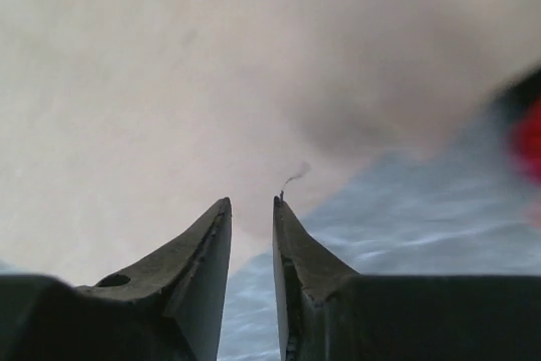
Question: How far must the fingertips go to be at the tan cloth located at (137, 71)? Roughly is fine. Use a full sentence.
Answer: The distance from the fingertips to the tan cloth is 86 millimeters.

